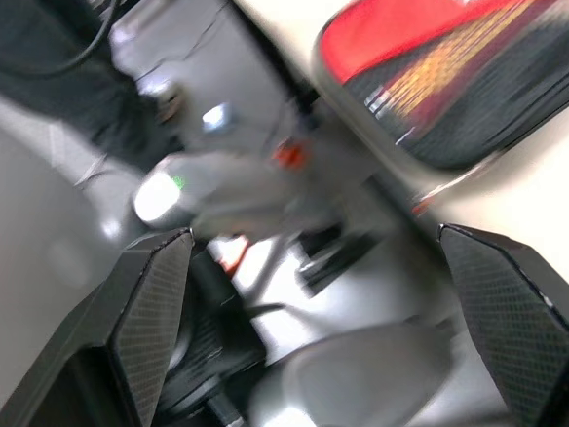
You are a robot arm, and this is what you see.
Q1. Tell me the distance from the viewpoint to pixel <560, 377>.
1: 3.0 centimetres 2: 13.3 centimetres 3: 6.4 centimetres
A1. 3

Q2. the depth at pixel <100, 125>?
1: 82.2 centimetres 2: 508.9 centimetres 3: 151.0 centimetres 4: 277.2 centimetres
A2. 1

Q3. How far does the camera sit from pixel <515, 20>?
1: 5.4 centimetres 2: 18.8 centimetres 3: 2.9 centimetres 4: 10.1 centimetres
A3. 2

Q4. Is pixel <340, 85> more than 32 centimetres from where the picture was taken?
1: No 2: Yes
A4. 1

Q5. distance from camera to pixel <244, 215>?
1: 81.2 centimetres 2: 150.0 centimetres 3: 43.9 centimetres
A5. 3

